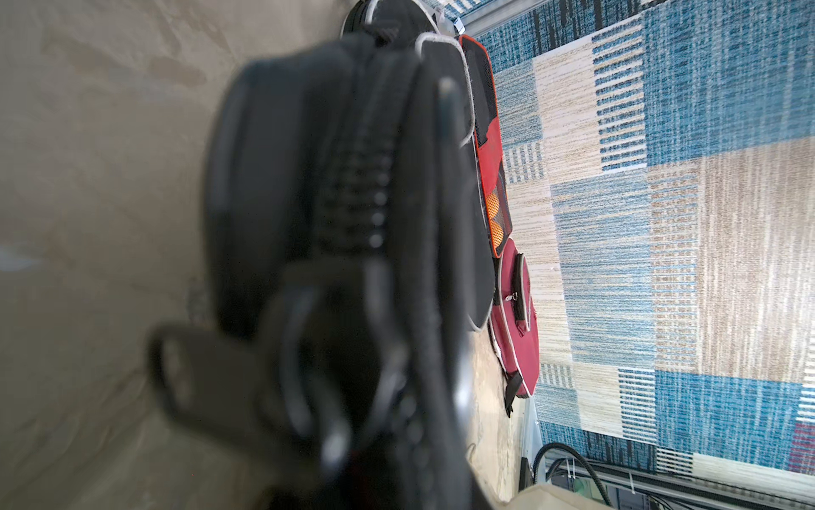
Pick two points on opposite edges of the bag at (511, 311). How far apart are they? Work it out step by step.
Actual size ≈ 25.6 cm
Endpoints: (505, 246), (521, 397)
Size in the image = √((521 - 505)² + (397 - 246)²) = 152 px
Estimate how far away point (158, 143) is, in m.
0.093
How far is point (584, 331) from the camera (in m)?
0.636
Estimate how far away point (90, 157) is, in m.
0.079
